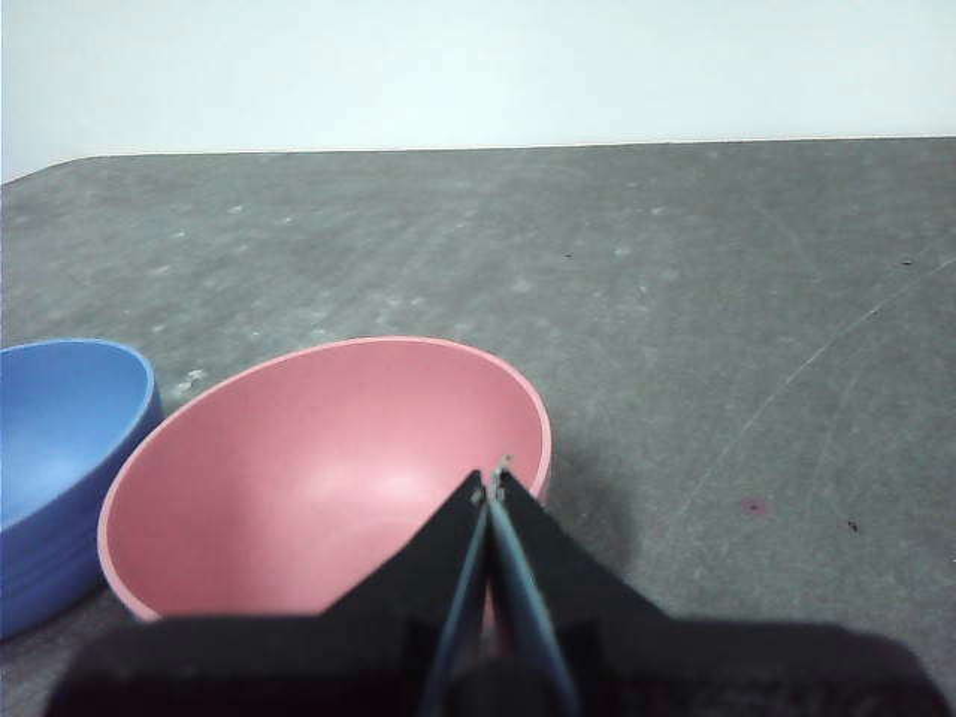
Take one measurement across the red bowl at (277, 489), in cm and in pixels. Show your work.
Real size ≈ 14.7 cm
Opposite edges: (110, 581), (513, 369)
Size in the image = √((513 − 110)² + (581 − 369)²) = 455 px
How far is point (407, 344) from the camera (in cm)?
29.2
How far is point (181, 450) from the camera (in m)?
0.26
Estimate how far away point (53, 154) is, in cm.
98.2
